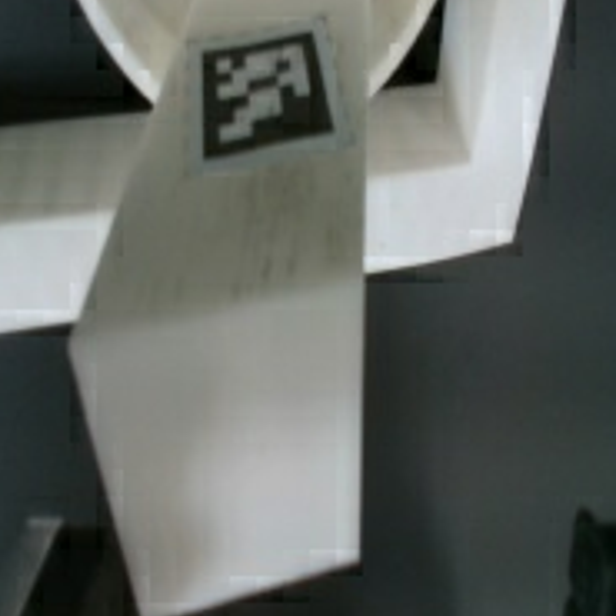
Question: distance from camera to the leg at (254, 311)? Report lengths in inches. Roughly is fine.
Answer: 3

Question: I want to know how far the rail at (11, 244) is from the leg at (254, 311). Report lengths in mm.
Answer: 93

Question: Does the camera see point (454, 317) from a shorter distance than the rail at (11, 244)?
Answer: No

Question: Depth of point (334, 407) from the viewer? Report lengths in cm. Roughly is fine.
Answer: 8

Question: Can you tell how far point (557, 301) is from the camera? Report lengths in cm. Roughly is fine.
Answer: 22

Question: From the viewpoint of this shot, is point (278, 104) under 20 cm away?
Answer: Yes

